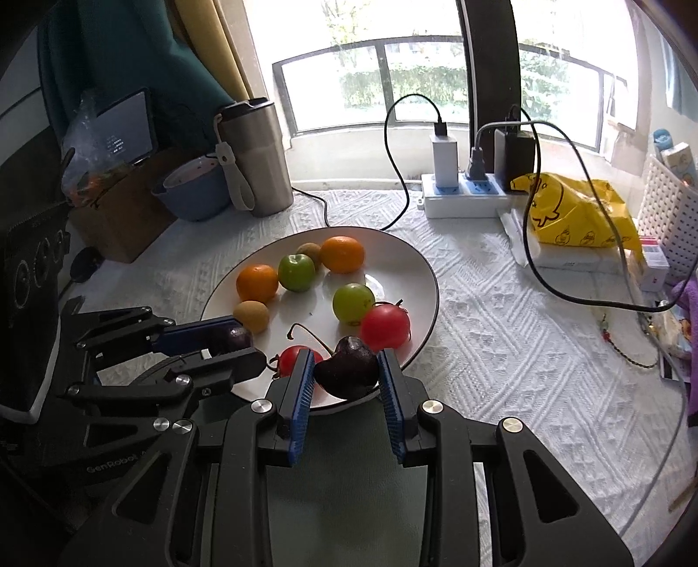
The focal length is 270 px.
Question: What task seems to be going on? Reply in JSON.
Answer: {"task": "picking up or placing fruit with robotic grippers at a plate"}

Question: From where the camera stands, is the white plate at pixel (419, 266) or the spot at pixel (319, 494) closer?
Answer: The closer one is the spot at pixel (319, 494).

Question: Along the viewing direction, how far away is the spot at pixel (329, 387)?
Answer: The camera is 11.2 centimeters from the spot at pixel (329, 387).

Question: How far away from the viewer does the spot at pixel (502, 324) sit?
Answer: Approximately 17.0 centimeters.

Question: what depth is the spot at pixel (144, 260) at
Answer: About 35.1 centimeters.

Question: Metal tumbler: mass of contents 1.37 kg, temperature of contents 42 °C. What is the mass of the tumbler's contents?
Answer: The tumbler's contents have a mass of 1.37 kg.

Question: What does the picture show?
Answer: A black robotic gripper holds a dark, cherry-like fruit over a plate of assorted fruit on a cloth-covered table.

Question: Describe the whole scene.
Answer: Two black robotic grippers work around a white plate holding orange, green, red and brown fruit, with one gripping a dark, stemmed fruit. The table has a white textured cloth, and behind the plate are a metal tumbler, a power strip with plugged-in chargers and cables, and a yellow bag. Bright windows with a railing outside fill the background.

